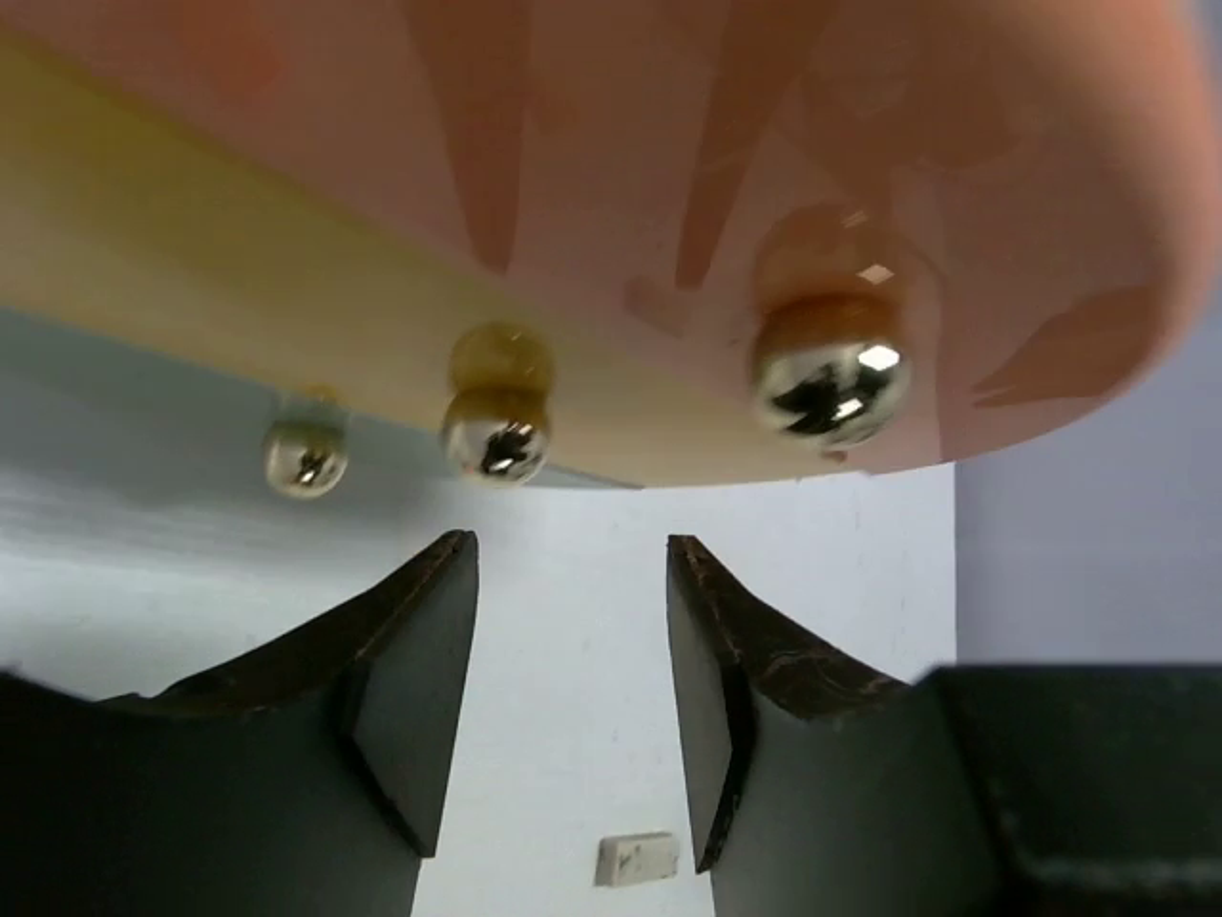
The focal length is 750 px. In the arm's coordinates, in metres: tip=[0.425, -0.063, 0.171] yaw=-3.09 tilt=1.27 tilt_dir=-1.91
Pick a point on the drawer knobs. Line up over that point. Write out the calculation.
Drawer knobs: pixel (501, 430)
Going straight down, the gripper lands at: (224, 572)
Offset right in the picture ≈ -0.013 m (as if seen from straight overhead; perspective puts the point's pixel right of the landing spot)
Offset up in the picture ≈ 0.024 m
Picture right, in the arm's axes = (cos(yaw), sin(yaw)) = (cos(-3.09), sin(-3.09)) = (-0.999, -0.052)
Picture up, in the arm's axes = (-sin(yaw), cos(yaw)) = (0.052, -0.999)
Move = offset right × picture right + offset up × picture up = -0.013 × (-0.999, -0.052) + 0.024 × (0.052, -0.999) = (0.014, -0.023) m
Goal = tip + move = (0.425, -0.063) + (0.014, -0.023) = (0.439, -0.086) m
Distance to move = √(0.014² + (-0.023)²) = 0.027 m
Lined up before moving (within 0.02 m)? 0.027 ≥ 0.02, so no
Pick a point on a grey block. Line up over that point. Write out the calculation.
Grey block: pixel (636, 858)
Going straight down, the gripper lands at: (224, 572)
Offset right in the picture ≈ 0.225 m
Offset up in the picture ≈ -0.139 m
Picture right, in the arm's axes = (cos(yaw), sin(yaw)) = (cos(-3.09), sin(-3.09)) = (-0.999, -0.052)
Picture up, in the arm's axes = (-sin(yaw), cos(yaw)) = (0.052, -0.999)
Move = offset right × picture right + offset up × picture up = 0.225 × (-0.999, -0.052) + (-0.139) × (0.052, -0.999) = (-0.232, 0.127) m
Goal = tip + move = (0.425, -0.063) + (-0.232, 0.127) = (0.193, 0.064) m
Distance to move = √((-0.232)² + 0.127²) = 0.264 m
Lined up before moving (within 0.02 m)? 0.264 ≥ 0.02, so no
